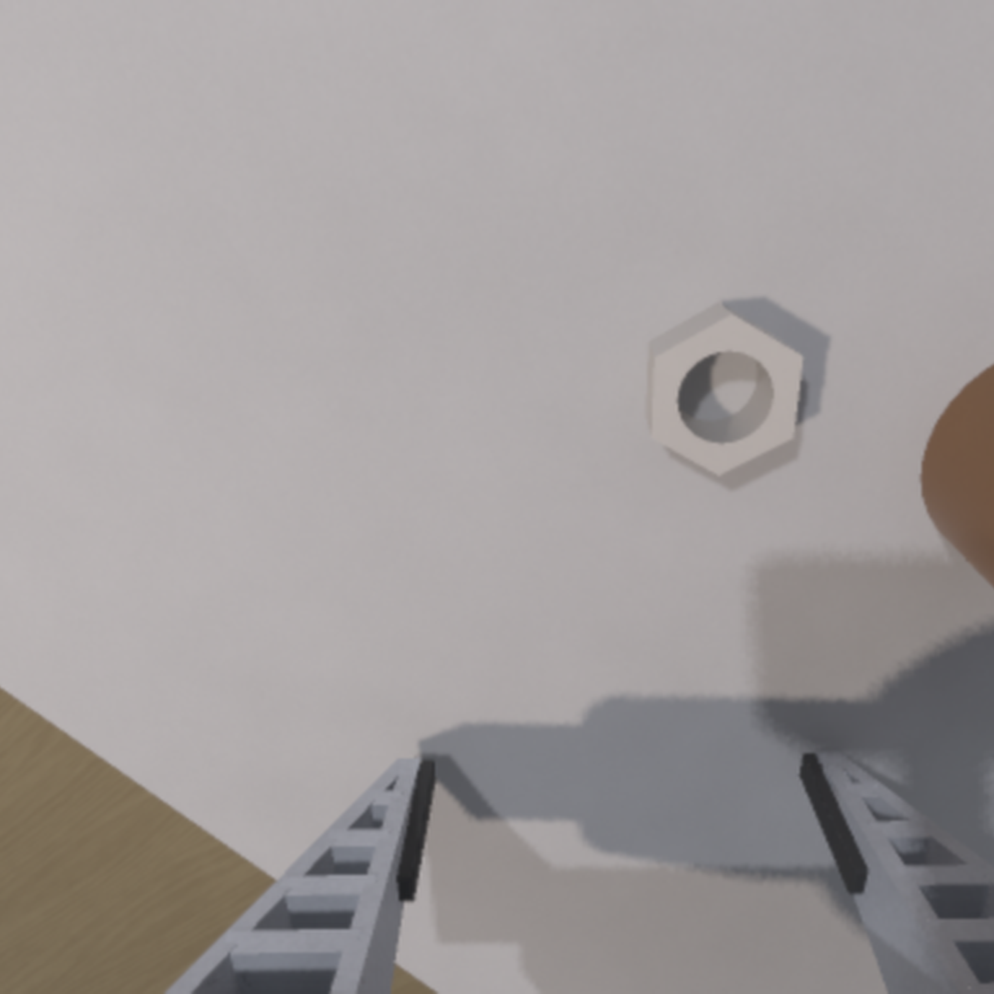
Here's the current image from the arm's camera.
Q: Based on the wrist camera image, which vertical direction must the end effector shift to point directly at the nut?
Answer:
Up.
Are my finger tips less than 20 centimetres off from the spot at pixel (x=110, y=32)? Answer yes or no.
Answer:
Yes.
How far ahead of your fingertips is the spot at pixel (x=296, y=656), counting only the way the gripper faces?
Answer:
0.6 centimetres.
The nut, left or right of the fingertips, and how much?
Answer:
1.5 centimetres to the right.
